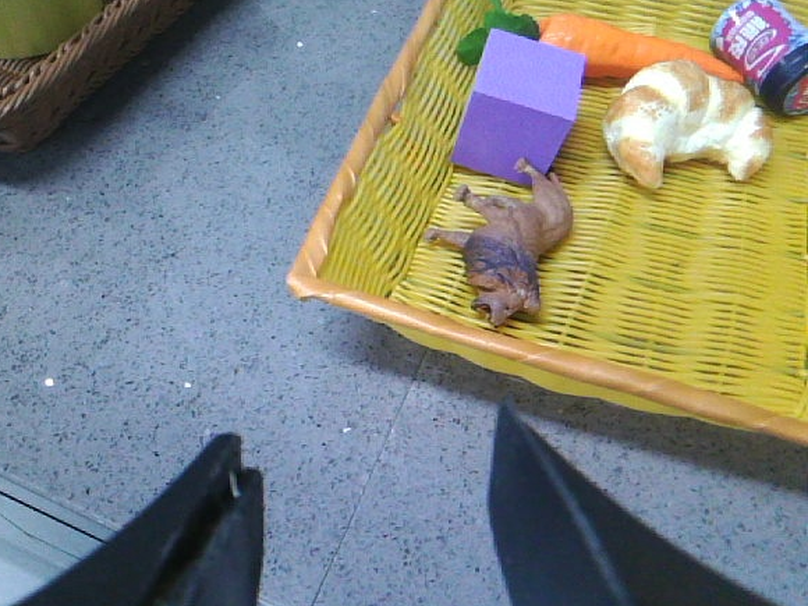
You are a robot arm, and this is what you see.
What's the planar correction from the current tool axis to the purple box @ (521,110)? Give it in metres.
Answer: It's 0.087 m right and 0.029 m up in the gripper's frame.
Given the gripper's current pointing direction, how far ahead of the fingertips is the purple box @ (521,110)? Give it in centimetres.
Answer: 30.1 cm or so.
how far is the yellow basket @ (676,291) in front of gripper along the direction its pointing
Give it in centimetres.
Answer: Still 26.2 cm.
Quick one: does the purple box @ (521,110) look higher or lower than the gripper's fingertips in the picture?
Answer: In the picture, the purple box @ (521,110) appears higher than the gripper's fingertips.
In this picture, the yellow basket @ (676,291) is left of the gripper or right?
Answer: The answer is right.
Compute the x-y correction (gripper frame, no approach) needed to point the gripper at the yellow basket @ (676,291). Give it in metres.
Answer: You'd move 0.172 m right and 0.064 m down.
